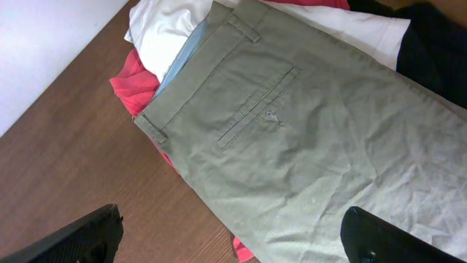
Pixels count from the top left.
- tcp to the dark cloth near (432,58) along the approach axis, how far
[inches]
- 8.3 in ahead.
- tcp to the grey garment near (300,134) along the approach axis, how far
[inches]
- 6.7 in ahead.
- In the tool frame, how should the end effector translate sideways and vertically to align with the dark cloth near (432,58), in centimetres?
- The sideways and vertical offset from the gripper's axis to the dark cloth near (432,58) is 23.1 cm to the right and 3.4 cm up.
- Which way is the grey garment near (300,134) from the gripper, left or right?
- Right, judging by the image.
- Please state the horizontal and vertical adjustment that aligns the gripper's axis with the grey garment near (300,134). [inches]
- You'd move 3.0 in to the right and 1.7 in down.
